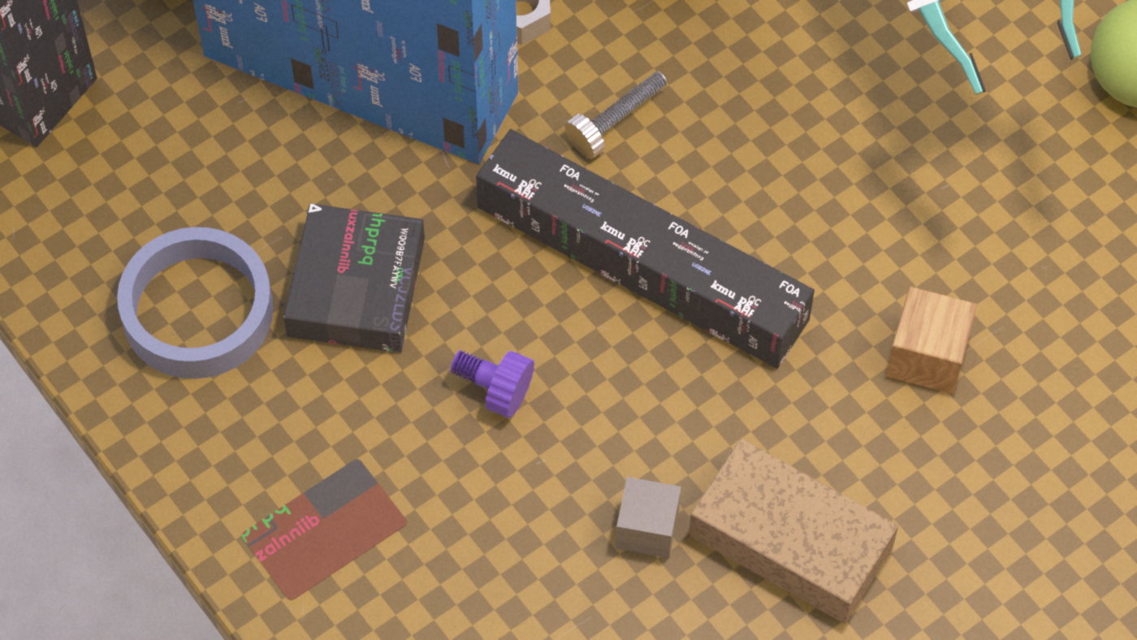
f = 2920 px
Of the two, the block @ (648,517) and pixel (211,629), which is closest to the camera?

block @ (648,517)

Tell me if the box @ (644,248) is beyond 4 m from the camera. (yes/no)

No.

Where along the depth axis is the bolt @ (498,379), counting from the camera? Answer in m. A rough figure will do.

1.8

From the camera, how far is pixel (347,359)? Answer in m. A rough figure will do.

1.8

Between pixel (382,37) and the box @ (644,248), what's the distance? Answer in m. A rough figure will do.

0.2

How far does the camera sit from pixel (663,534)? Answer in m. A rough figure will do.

1.7

